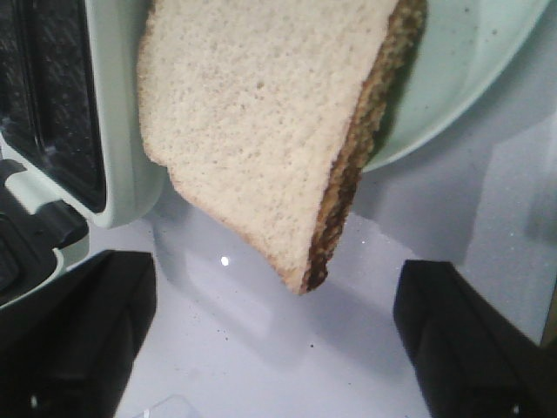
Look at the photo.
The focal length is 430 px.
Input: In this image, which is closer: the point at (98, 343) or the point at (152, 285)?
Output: The point at (98, 343)
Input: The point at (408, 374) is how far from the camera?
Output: 0.182 m
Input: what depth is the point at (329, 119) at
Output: 0.143 m
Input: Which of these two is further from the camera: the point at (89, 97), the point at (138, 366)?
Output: The point at (138, 366)
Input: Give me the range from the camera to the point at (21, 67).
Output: 0.317 m
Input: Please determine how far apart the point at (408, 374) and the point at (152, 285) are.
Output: 0.128 m
